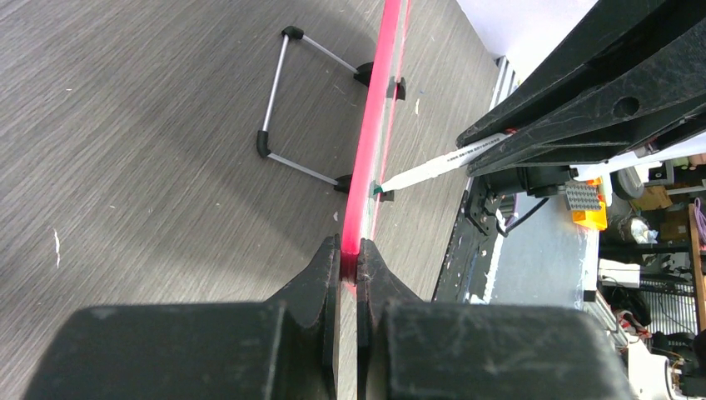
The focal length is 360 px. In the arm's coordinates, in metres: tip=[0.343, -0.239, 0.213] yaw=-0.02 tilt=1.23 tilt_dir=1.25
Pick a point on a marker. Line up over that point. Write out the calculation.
Marker: pixel (442, 164)
Going straight down, the gripper lands at: (199, 269)
Error right in the image ≈ 0.064 m
Error up in the image ≈ 0.049 m
Image right, in the arm's axes = (cos(yaw), sin(yaw)) = (cos(-0.02), sin(-0.02)) = (1.000, -0.020)
Image up, in the arm's axes = (-sin(yaw), cos(yaw)) = (0.020, 1.000)
Move = error right × image right + error up × image up = 0.064 × (1.000, -0.020) + 0.049 × (0.020, 1.000) = (0.065, 0.048) m
New position = tip + move = (0.343, -0.239) + (0.065, 0.048) = (0.408, -0.191) m
Length of the move = √(0.065² + 0.048²) = 0.081 m
Lined up to begin with (within 0.02 m)? 0.081 ≥ 0.02, so no
